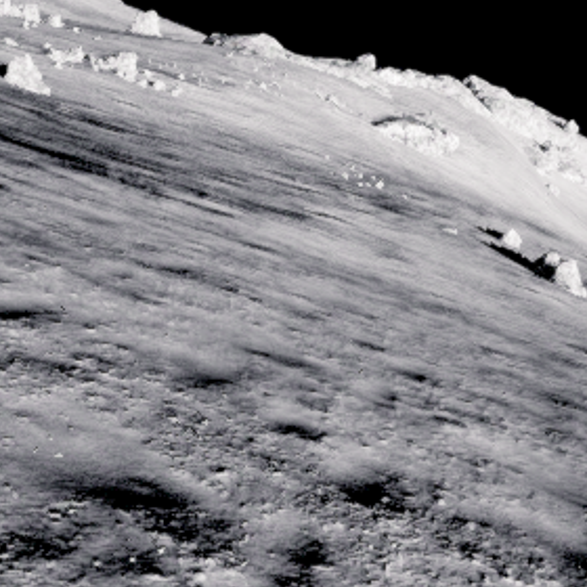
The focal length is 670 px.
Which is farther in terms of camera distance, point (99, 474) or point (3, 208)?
point (3, 208)

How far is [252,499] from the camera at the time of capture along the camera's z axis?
529cm

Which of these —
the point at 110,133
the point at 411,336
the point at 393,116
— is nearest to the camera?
the point at 411,336

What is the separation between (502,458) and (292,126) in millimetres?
44078

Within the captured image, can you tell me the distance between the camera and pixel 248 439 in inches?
246

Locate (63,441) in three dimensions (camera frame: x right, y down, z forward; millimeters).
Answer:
(-1811, 1168, 5082)

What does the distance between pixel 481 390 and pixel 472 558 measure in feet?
16.8

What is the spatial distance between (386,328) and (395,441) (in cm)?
491

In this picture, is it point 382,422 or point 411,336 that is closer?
point 382,422

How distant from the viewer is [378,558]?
16.9 feet

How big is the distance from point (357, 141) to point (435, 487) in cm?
5319

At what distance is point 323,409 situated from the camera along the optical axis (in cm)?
757

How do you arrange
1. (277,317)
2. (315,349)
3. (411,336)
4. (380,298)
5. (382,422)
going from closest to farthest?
1. (382,422)
2. (315,349)
3. (277,317)
4. (411,336)
5. (380,298)

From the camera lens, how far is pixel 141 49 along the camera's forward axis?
5719 cm

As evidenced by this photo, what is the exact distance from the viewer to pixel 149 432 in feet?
18.7

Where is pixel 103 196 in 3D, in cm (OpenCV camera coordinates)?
(-401, -200, 1418)

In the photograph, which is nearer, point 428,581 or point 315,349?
point 428,581

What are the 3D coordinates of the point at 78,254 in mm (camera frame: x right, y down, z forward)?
(-3160, -539, 9759)

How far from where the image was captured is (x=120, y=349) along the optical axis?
23.4 ft

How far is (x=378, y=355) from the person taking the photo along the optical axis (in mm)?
10391

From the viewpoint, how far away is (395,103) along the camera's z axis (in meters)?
80.5

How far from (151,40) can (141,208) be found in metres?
56.6

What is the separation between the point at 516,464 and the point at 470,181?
6537cm
